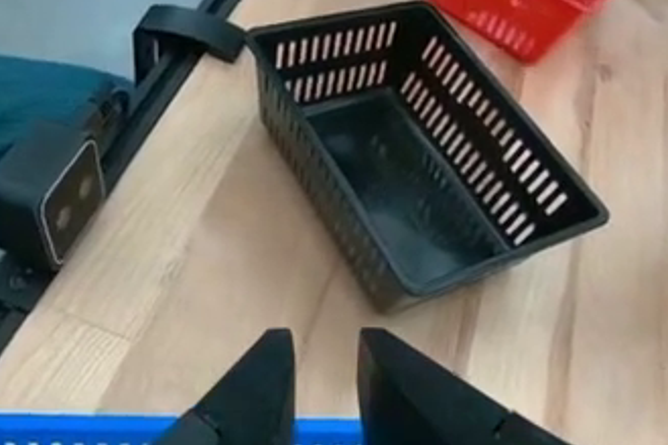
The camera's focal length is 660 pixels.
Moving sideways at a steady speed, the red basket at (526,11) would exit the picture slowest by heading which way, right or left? Left.
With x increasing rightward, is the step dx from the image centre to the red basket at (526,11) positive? Yes.
